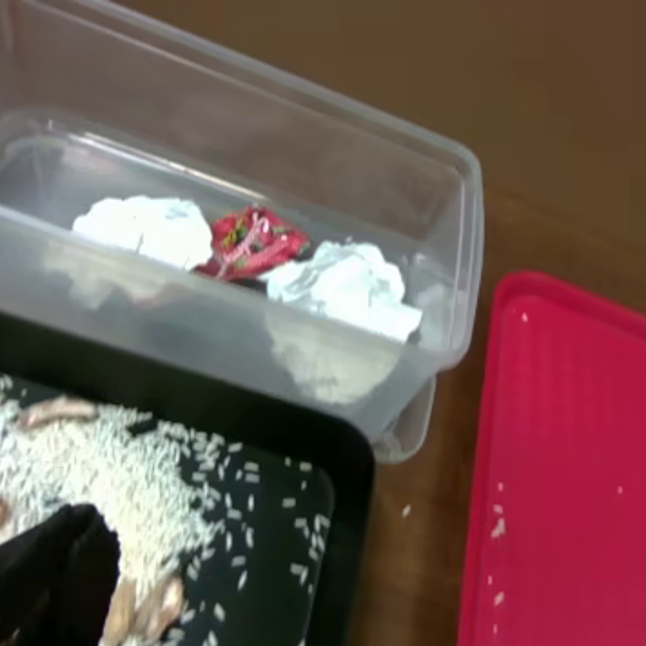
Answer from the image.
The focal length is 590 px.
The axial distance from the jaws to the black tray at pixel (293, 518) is 15.5 cm.
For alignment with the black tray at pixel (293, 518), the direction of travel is left.
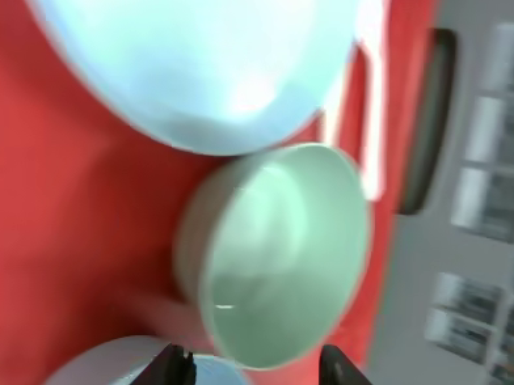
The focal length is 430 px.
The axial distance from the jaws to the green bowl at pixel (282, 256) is 15.3 cm.
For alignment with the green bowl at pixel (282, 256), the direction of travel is right.
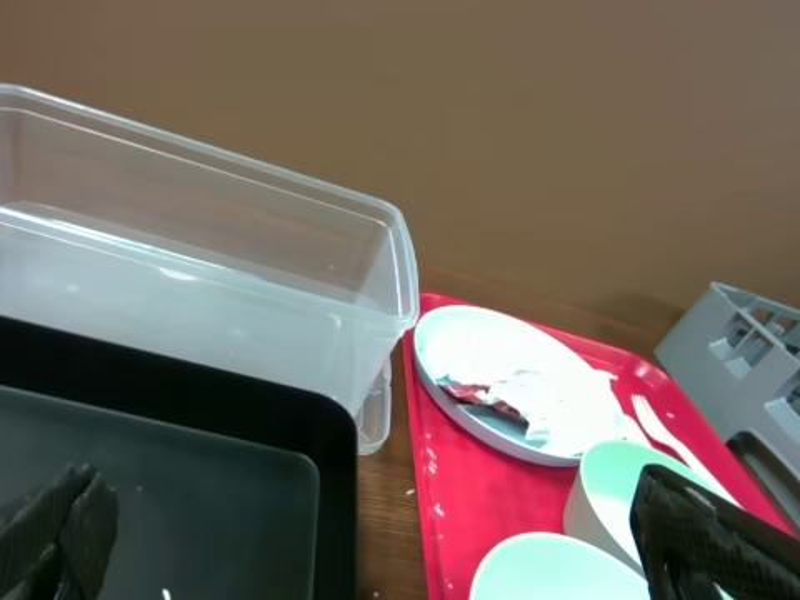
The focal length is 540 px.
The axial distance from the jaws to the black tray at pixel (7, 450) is 12.9 cm.
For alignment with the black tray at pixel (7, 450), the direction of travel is left.
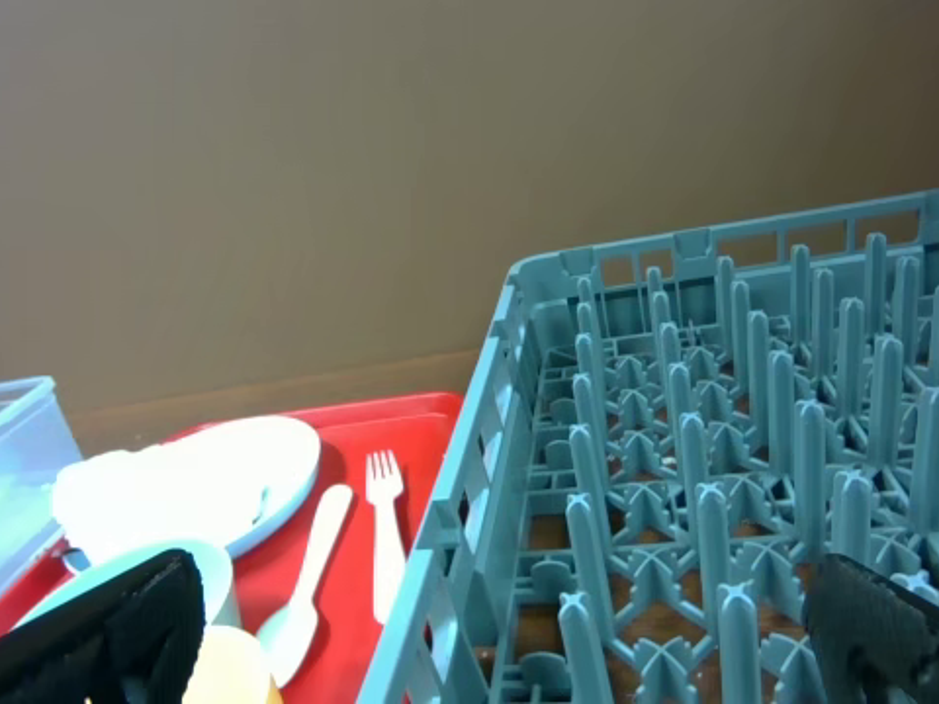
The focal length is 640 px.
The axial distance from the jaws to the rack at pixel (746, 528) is 19.2 cm.
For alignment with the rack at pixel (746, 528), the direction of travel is right.
